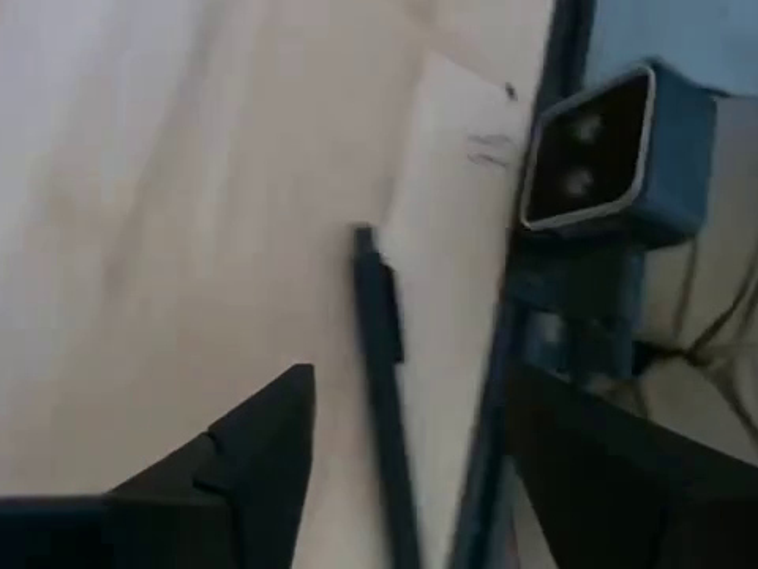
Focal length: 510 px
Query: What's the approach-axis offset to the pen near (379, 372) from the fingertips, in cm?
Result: ~2.9 centimetres
